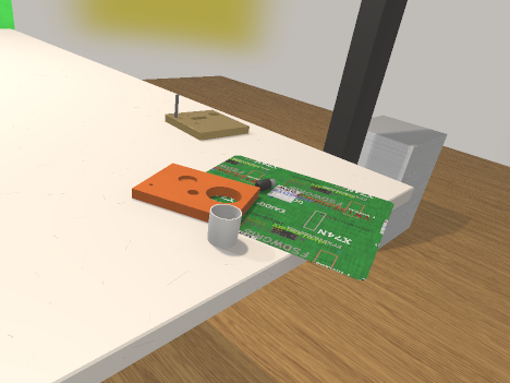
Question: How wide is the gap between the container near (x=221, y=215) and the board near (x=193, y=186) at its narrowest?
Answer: 0.9 centimeters.

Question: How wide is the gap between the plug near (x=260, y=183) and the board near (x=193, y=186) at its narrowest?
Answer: 1.1 centimeters.

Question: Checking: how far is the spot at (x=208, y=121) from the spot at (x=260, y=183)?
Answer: 30.9 centimeters.

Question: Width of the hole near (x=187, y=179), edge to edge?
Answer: 2.8 centimeters.

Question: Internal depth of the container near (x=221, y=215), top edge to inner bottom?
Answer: 3.5 centimeters.

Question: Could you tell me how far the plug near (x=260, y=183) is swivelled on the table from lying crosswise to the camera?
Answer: 44°.

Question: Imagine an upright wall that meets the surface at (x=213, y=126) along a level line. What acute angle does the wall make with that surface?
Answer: 88°.

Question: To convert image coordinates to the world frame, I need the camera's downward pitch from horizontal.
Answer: 25°.

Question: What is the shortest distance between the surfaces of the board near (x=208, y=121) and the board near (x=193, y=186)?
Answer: 17.3 centimeters.

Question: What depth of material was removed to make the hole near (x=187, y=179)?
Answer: 0.5 centimeters.

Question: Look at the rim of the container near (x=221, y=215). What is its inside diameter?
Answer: 3.5 centimeters.

